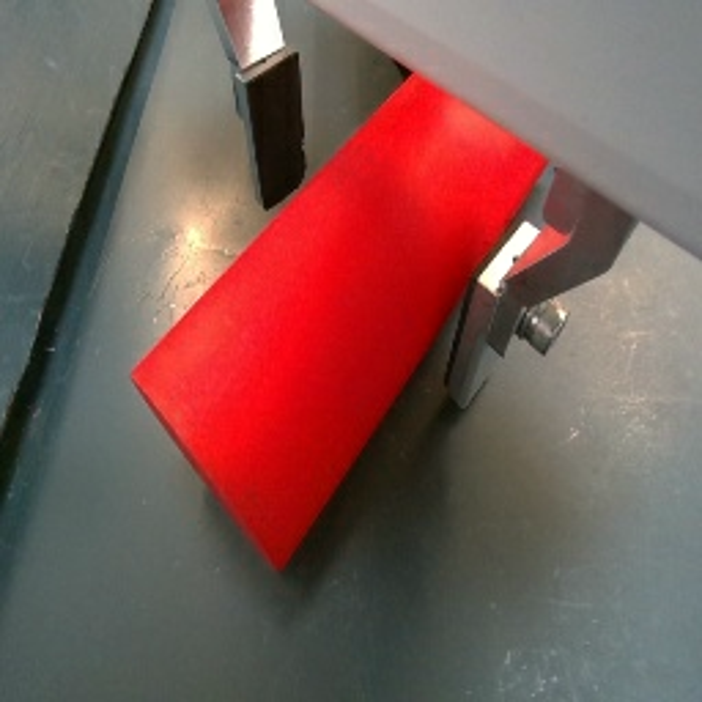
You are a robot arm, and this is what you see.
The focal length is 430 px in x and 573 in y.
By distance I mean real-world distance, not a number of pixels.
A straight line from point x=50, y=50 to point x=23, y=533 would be 0.152 m long.
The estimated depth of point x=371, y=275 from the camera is 0.104 m.
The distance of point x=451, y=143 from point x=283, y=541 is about 0.091 m.
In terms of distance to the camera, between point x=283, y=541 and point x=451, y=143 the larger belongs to point x=451, y=143.
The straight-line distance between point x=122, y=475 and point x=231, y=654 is 0.054 m.
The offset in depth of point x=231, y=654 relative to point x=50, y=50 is -0.074 m.
